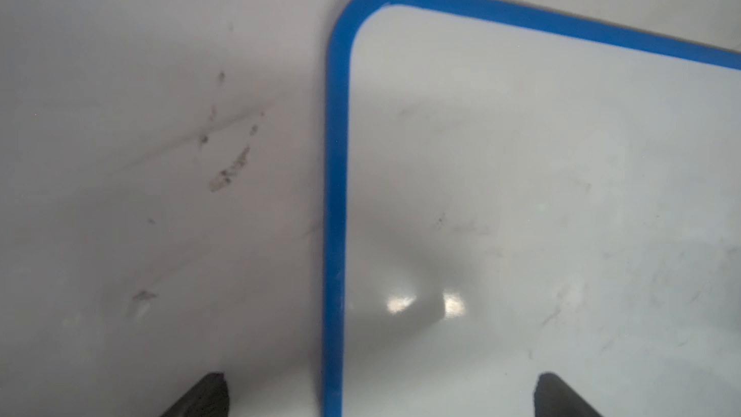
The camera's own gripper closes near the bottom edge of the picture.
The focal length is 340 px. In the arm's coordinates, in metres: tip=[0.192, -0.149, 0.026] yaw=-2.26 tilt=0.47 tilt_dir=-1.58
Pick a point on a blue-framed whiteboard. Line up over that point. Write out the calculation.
Blue-framed whiteboard: pixel (427, 4)
Where the gripper would land: (366, 357)
Offset right in the image ~ 0.017 m
Offset up in the image ~ 0.100 m
Image right, in the arm's axes = (cos(yaw), sin(yaw)) = (cos(-2.26), sin(-2.26)) = (-0.636, -0.772)
Image up, in the arm's axes = (-sin(yaw), cos(yaw)) = (0.772, -0.636)
Move = offset right * image right + offset up * image up = 0.017 * (-0.636, -0.772) + 0.100 * (0.772, -0.636) = (0.066, -0.077) m
Target = tip + move = (0.192, -0.149) + (0.066, -0.077) = (0.258, -0.226) m
Distance to move = sqrt(0.066**2 + (-0.077)**2) = 0.101 m
Lined up before the move (within 0.02 m)? 0.101 >= 0.02, so no
